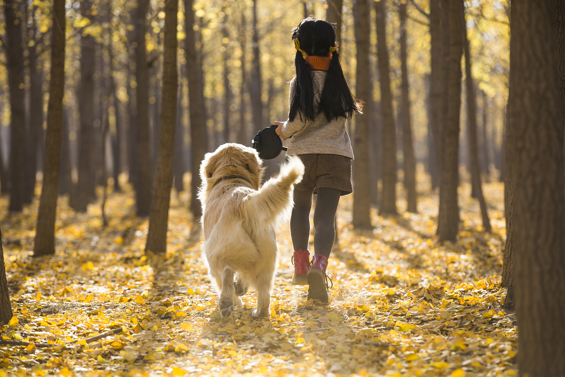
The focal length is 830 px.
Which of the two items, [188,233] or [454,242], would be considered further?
[188,233]

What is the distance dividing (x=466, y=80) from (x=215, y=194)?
11088 millimetres

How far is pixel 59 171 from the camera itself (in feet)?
43.6

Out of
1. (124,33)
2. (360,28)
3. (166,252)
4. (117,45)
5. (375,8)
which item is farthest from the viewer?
(117,45)

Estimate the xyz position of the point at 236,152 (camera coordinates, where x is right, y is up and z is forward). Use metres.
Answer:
(-0.44, 0.34, 7.83)

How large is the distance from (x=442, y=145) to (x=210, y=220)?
33.9 feet

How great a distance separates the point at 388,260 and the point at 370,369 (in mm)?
8694

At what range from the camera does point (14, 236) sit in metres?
17.8

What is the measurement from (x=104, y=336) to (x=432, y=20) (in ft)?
48.3

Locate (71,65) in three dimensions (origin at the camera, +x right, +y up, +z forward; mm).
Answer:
(-7961, 4661, 31250)

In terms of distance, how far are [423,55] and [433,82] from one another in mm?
19659

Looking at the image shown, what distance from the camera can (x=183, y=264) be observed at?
492 inches

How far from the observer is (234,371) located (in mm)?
5172

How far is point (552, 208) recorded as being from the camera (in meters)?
4.41

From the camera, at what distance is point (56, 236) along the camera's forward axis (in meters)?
18.7

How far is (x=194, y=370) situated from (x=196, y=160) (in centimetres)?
1511

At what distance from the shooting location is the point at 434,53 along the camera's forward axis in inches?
776

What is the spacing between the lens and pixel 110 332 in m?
6.45

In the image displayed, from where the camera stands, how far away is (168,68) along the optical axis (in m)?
12.8

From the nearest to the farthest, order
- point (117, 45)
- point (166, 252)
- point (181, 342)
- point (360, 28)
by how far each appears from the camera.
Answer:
point (181, 342)
point (166, 252)
point (360, 28)
point (117, 45)

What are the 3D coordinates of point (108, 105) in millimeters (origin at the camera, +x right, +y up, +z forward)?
(-3813, 1808, 18125)

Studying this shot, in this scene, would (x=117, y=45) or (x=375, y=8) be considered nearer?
(x=375, y=8)
